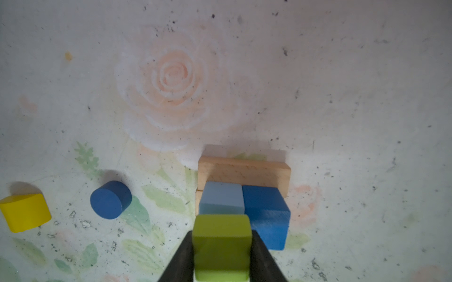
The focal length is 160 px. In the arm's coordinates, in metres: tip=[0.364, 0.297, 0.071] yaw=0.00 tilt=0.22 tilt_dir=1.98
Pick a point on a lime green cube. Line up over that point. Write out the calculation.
Lime green cube: pixel (222, 236)
Going straight down, the gripper lands at: (219, 240)
Error right in the picture ≈ 0.002 m
Error up in the picture ≈ 0.016 m
Picture right, in the arm's axes = (cos(yaw), sin(yaw)) = (cos(0.00), sin(0.00)) = (1.000, 0.000)
Picture up, in the arm's axes = (-sin(yaw), cos(yaw)) = (0.000, 1.000)
Move = error right × picture right + error up × picture up = 0.002 × (1.000, 0.000) + 0.016 × (0.000, 1.000) = (0.002, 0.016) m
Target = tip + move = (0.364, 0.297) + (0.002, 0.016) = (0.366, 0.313) m
Length of the move = √(0.002² + 0.016²) = 0.016 m
Lined up before the move (within 0.02 m)? 0.016 < 0.02, so yes
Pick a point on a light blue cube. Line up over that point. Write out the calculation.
Light blue cube: pixel (222, 199)
Going straight down, the gripper lands at: (219, 240)
Error right in the picture ≈ 0.000 m
Error up in the picture ≈ 0.014 m
Picture right, in the arm's axes = (cos(yaw), sin(yaw)) = (cos(0.00), sin(0.00)) = (1.000, 0.000)
Picture up, in the arm's axes = (-sin(yaw), cos(yaw)) = (0.000, 1.000)
Move = error right × picture right + error up × picture up = 0.000 × (1.000, 0.000) + 0.014 × (0.000, 1.000) = (0.000, 0.014) m
Target = tip + move = (0.364, 0.297) + (0.000, 0.014) = (0.364, 0.311) m
Length of the move = √(0.000² + 0.014²) = 0.014 m
Lined up before the move (within 0.02 m)? 0.014 < 0.02, so yes
